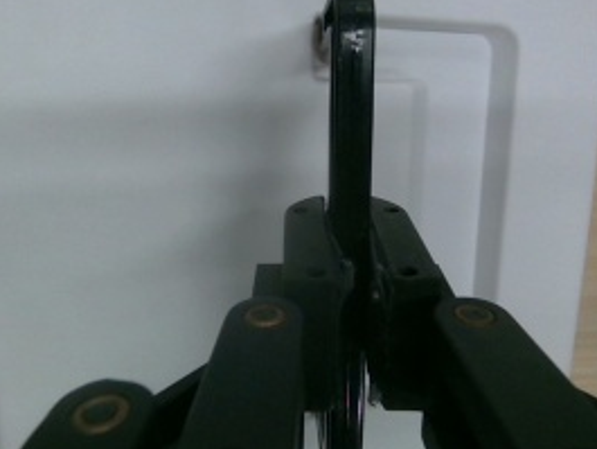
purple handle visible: nope
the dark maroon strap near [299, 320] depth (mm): no dark maroon strap in this image
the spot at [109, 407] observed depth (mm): 59
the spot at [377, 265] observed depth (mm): 87
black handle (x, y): [350, 104]
